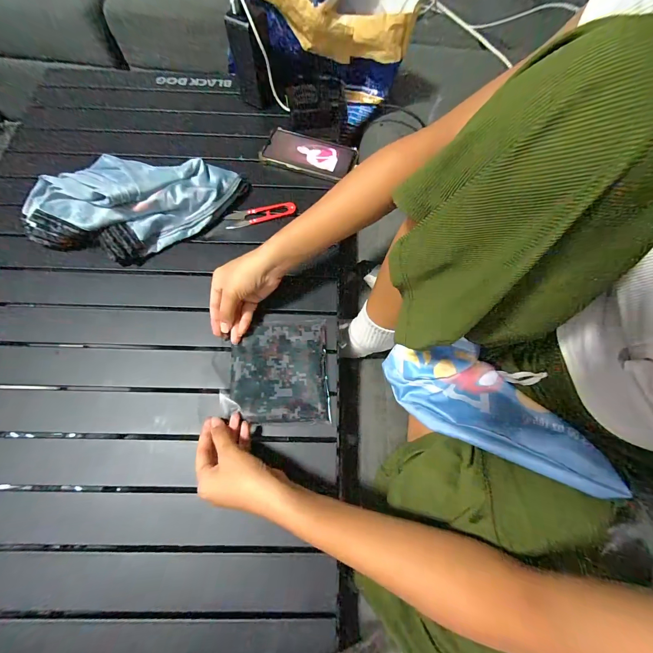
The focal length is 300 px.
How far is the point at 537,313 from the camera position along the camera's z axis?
24.6 centimetres

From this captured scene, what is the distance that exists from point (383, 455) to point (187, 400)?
0.284 meters

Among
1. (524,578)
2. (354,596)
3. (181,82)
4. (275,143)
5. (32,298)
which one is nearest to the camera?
(524,578)

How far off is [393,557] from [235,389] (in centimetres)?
24.1

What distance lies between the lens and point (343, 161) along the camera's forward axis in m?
0.535

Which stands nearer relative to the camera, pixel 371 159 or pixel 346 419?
pixel 371 159

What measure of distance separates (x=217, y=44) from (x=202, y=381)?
0.949 meters

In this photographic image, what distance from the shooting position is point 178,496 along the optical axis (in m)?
0.351

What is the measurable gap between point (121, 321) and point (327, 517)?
378 millimetres

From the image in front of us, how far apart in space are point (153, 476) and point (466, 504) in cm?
35.7

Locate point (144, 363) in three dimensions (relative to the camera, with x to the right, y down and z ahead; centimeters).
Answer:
(-24.8, 5.0, 40.5)

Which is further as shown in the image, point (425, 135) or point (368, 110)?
point (368, 110)

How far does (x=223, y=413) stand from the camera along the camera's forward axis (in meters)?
0.382

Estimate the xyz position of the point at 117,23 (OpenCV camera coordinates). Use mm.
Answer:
(-554, -805, 788)

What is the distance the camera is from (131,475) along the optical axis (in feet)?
1.172

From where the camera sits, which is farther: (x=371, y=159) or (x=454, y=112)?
(x=371, y=159)

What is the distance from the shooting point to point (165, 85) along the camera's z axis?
592 mm

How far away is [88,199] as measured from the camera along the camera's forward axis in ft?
1.418

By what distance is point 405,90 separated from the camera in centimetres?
65.2

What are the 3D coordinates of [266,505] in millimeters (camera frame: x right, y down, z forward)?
(-54, 162, 269)

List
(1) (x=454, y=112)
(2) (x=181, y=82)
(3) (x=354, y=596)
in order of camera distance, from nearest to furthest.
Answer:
1. (1) (x=454, y=112)
2. (3) (x=354, y=596)
3. (2) (x=181, y=82)

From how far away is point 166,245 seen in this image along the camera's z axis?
45.9cm

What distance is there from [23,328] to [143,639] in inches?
16.20
